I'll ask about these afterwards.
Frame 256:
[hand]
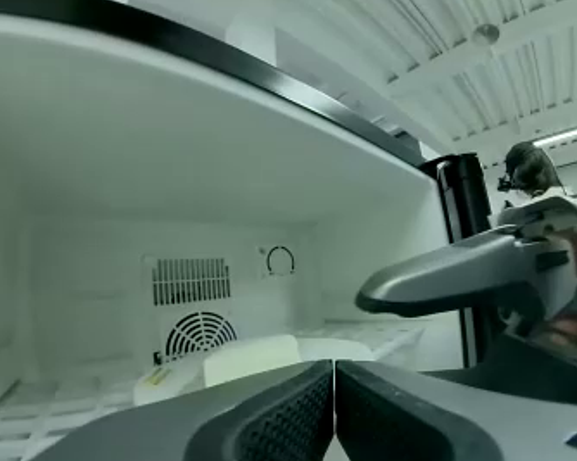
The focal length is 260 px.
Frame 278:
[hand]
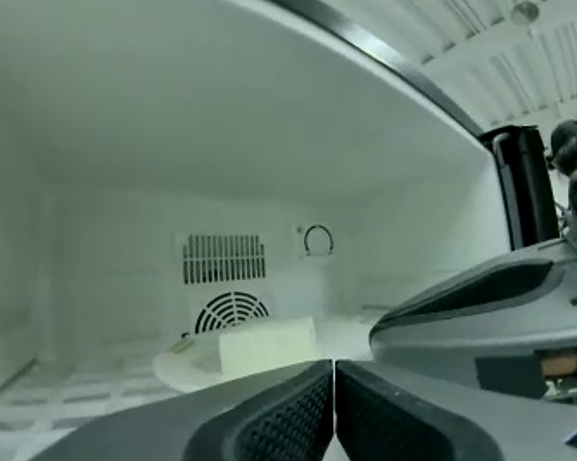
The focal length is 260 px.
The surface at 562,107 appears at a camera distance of 2.68m.
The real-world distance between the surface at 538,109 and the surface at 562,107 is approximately 0.44m.
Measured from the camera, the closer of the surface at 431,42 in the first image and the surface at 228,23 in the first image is the surface at 228,23 in the first image.
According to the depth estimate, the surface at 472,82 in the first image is 2.73m from the camera.
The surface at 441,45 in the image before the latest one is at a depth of 2.25m.
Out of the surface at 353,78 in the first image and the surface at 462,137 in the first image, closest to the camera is the surface at 353,78 in the first image.
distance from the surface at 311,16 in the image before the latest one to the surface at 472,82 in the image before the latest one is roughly 2.39m
